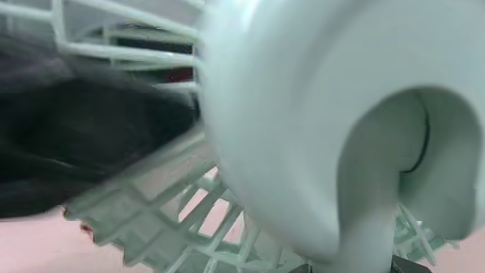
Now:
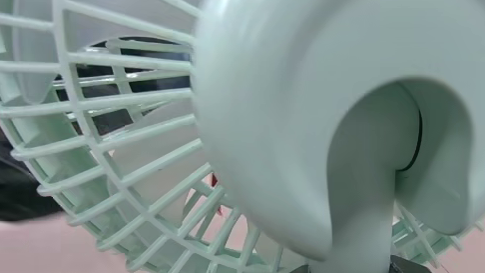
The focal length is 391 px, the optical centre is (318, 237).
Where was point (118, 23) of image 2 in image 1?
moved
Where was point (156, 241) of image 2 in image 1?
moved
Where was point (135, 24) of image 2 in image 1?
moved
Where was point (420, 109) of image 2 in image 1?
on the gripper
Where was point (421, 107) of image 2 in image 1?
on the gripper
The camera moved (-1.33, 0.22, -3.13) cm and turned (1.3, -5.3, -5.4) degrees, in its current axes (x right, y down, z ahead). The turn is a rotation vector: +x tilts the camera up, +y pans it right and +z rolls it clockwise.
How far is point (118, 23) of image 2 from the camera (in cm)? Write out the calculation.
Same point in image 1: it moved, so can't triangulate
Estimated depth ≈ 6.9 cm
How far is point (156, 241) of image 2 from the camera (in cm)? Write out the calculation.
Same point in image 1: it moved, so can't triangulate
Estimated depth ≈ 8.3 cm
